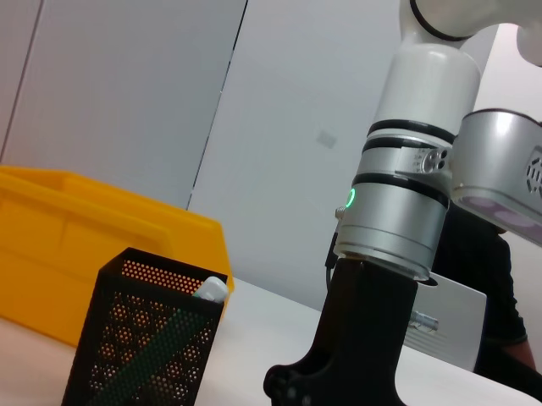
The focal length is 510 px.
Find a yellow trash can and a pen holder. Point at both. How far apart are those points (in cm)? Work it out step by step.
Yellow trash can: at (66, 222), depth: about 42.0 cm
Pen holder: at (147, 336), depth: about 28.1 cm
Offset across the image: about 11.3 cm
Depth offset = 42.0 - 28.1 = 13.9 cm
Straight-line distance = sqrt(offset across the image^2 + depth offset^2) = sqrt(11.3^2 + 13.9^2) = 17.9 cm
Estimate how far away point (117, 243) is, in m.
0.412
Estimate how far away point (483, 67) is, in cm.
80.5
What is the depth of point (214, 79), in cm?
86.4
